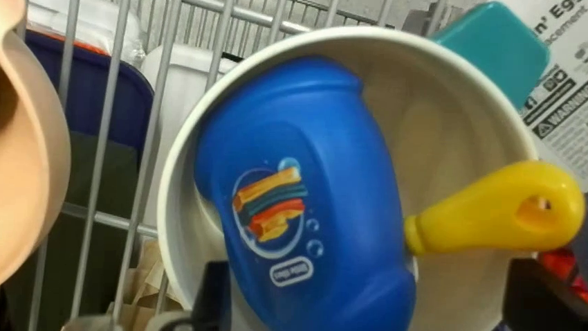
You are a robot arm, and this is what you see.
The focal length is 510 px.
Operator: What gripper opening do I need for the yellow handle in inches? No need to be exact. Number only.
Robot: 1
Operator: Tell me the distance from the viewpoint to the yellow handle. Give it in inches. No need to be exact. Number only.
Robot: 6
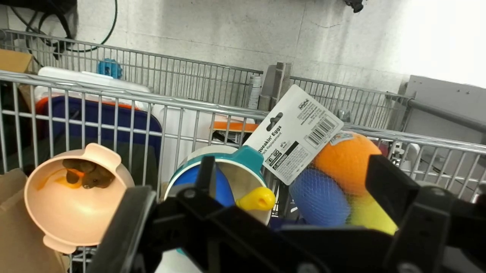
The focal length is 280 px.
Operator: Tell me the distance from the viewpoint to the bottle. Give it in inches. No need to be exact. Number only.
Robot: 13
